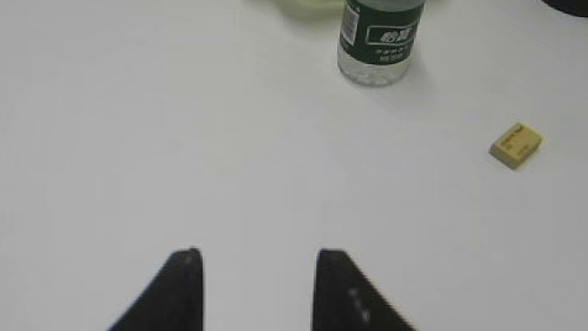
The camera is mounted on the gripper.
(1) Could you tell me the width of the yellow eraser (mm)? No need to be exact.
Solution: approximately 21 mm
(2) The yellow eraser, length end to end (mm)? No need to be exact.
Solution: approximately 33 mm
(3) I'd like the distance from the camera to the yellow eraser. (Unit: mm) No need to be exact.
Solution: approximately 438 mm
